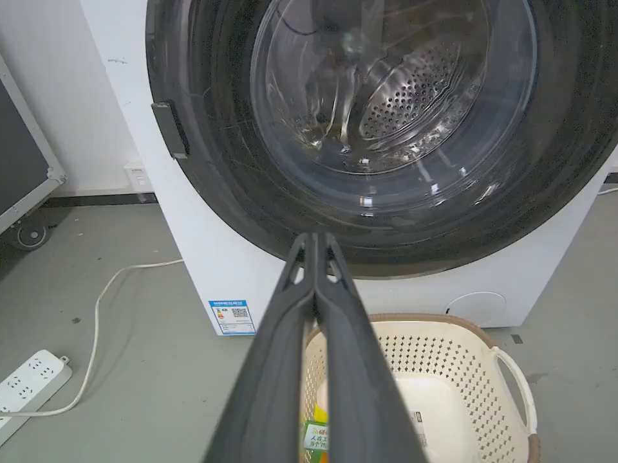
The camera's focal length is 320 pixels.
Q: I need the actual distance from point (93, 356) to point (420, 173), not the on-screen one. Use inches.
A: ~29.1 in
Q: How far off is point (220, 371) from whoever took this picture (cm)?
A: ~61.6 cm
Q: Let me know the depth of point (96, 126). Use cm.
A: ~95.7 cm
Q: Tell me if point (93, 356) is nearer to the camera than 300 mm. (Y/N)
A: N
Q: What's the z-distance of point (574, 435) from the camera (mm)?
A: ~472 mm
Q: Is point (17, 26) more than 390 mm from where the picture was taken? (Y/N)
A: Y
